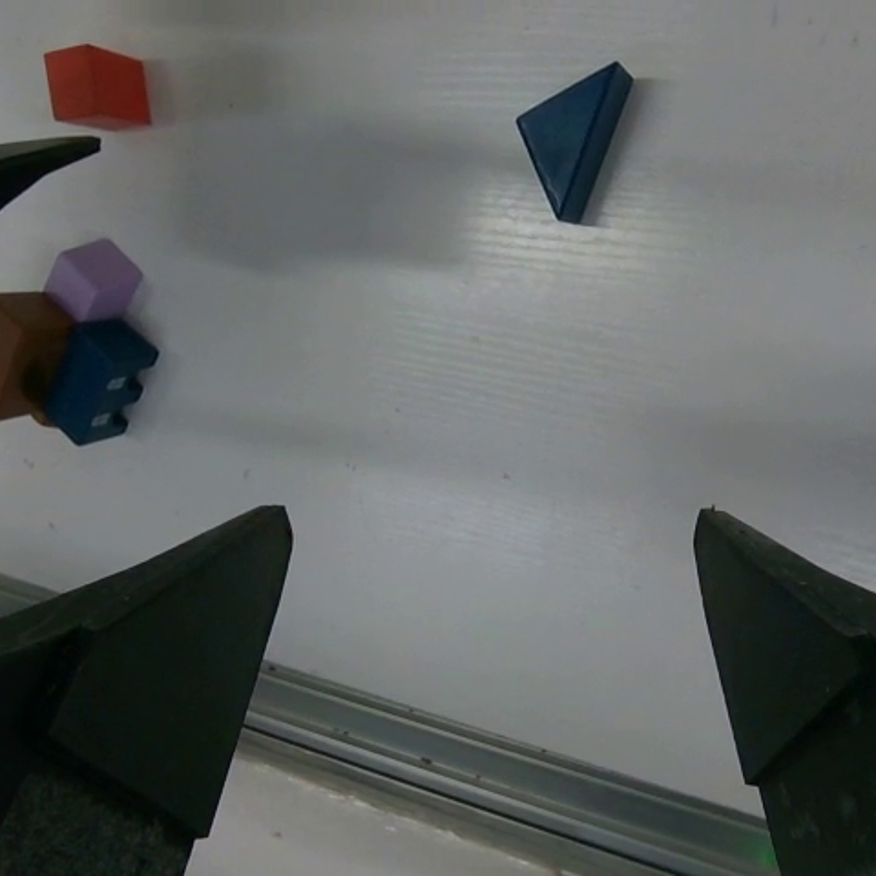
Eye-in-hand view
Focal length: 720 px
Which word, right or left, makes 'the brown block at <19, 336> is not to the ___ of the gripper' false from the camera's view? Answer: left
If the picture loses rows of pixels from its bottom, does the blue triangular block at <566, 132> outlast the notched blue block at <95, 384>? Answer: yes
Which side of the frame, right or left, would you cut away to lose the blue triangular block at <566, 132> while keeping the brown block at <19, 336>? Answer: right
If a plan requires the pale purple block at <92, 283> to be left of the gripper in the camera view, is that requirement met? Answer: yes
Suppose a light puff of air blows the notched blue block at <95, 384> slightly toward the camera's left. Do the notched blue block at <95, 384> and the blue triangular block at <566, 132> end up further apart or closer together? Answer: further apart
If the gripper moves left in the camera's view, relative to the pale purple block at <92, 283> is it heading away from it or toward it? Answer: toward it
